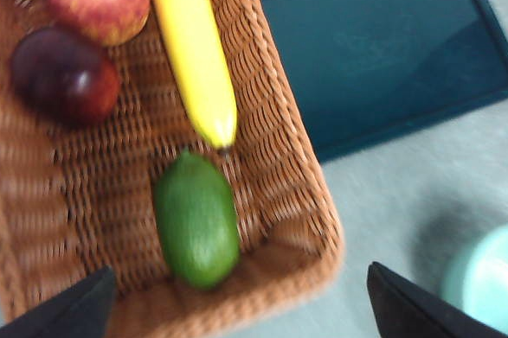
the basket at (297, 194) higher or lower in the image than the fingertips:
Higher
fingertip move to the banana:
Left by 3.4 centimeters, then up by 5.7 centimeters, then forward by 17.4 centimeters
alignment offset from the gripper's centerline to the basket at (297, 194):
Right by 3.5 centimeters, then down by 2.8 centimeters
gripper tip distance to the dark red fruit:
17.5 centimeters
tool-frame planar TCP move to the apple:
Left by 9.0 centimeters, then up by 8.8 centimeters
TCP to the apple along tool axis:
15.8 centimeters
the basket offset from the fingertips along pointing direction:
13.5 centimeters
